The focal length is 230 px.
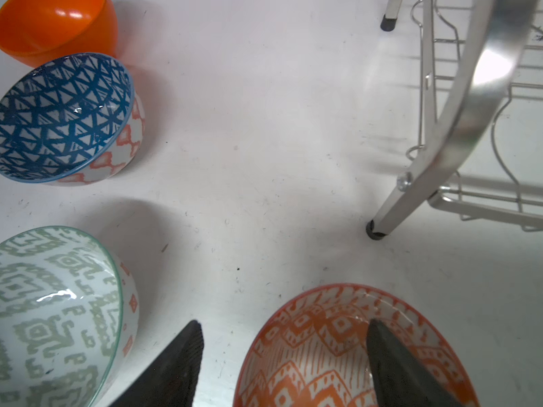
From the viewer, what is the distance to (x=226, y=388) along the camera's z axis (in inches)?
6.56

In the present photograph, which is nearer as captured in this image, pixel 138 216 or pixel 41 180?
pixel 41 180

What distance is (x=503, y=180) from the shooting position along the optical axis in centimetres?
18.3

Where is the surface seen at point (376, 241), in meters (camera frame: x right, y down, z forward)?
(0.086, 0.029, 0.182)

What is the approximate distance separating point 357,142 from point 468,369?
7.10 inches

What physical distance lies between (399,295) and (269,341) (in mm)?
105

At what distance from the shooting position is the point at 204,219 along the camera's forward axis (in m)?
0.207

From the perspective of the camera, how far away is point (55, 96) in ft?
0.734

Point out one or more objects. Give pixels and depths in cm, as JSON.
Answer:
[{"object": "orange-and-white patterned bowl", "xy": [314, 355], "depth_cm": 15.5}]

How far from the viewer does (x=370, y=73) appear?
0.773 feet

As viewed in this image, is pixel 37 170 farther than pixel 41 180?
Yes

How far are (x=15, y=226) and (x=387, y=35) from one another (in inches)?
16.59

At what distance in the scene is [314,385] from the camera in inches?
6.02

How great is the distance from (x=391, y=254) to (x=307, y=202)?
0.255 feet

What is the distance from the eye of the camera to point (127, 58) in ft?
0.937

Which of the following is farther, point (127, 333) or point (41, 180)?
point (41, 180)

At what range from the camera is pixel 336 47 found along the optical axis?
25.2cm

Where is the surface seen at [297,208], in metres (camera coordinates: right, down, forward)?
(0.023, 0.004, 0.199)
